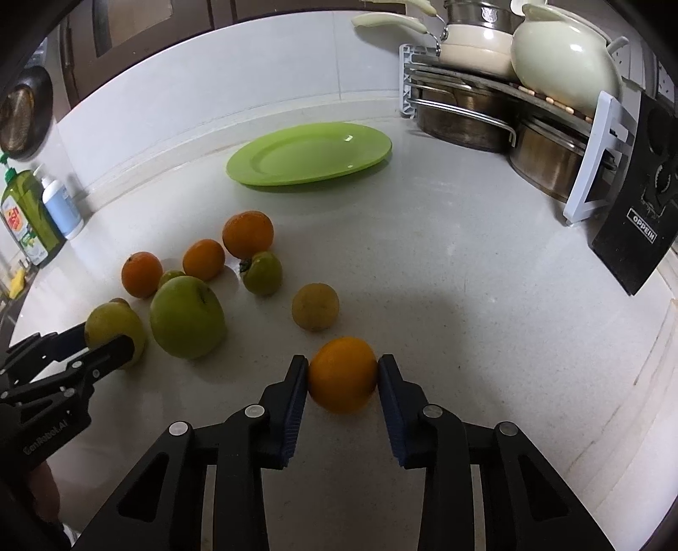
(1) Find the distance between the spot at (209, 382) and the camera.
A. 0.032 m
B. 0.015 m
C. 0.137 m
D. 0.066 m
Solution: C.
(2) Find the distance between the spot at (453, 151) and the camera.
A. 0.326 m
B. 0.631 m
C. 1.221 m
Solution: A.
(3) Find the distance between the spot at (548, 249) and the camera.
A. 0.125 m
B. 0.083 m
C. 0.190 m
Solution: C.
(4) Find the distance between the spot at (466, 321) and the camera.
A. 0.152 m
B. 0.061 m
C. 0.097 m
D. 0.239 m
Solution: A.
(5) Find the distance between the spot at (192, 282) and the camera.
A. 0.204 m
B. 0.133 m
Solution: B.
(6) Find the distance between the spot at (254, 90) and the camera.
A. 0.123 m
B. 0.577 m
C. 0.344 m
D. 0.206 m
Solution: C.
